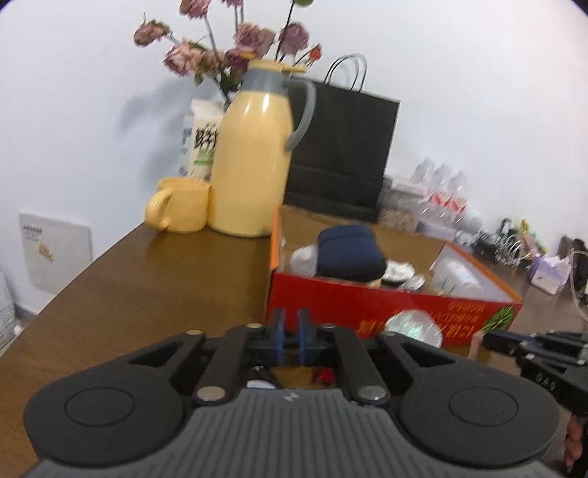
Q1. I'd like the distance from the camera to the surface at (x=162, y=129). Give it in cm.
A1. Around 63 cm.

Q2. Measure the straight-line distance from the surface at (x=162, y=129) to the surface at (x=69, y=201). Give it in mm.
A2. Around 427 mm.

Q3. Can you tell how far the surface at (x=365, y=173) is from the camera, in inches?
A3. Around 23 in.

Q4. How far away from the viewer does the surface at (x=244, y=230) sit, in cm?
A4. Around 47 cm.

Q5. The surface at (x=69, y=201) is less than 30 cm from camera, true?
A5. No.

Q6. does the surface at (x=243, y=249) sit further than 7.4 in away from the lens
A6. Yes.

